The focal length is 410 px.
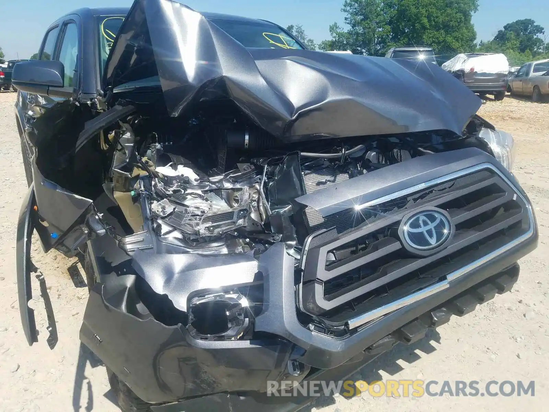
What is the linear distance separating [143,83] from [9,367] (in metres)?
1.86

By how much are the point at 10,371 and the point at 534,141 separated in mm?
9043

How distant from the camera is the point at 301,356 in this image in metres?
1.50

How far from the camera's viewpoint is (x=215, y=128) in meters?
2.50

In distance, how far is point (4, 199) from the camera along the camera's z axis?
194 inches

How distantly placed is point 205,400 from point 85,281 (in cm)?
166

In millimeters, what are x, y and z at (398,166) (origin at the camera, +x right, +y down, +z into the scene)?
(592, -189, 1944)

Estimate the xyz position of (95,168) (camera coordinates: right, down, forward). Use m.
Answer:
(-1.13, -0.24, 2.58)

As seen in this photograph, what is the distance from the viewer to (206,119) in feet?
8.48

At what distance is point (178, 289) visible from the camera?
1628 millimetres

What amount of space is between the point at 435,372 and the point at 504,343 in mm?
538

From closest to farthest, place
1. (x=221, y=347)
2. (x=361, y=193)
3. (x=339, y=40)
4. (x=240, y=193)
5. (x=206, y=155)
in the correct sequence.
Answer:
(x=221, y=347), (x=361, y=193), (x=240, y=193), (x=206, y=155), (x=339, y=40)

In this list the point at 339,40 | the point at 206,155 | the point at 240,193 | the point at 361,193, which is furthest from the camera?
the point at 339,40

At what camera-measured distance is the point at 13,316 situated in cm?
284

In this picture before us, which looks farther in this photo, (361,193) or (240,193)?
(240,193)

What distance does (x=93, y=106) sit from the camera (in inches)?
100

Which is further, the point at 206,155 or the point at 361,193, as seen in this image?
the point at 206,155

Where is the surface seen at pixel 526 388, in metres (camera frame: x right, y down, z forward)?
(1.37, 0.98, 2.21)

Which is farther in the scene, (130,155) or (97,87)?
(97,87)

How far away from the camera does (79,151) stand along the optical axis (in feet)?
7.72

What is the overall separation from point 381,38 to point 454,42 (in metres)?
6.62

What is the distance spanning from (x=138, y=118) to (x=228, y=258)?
4.07 ft

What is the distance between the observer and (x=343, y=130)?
81.7 inches
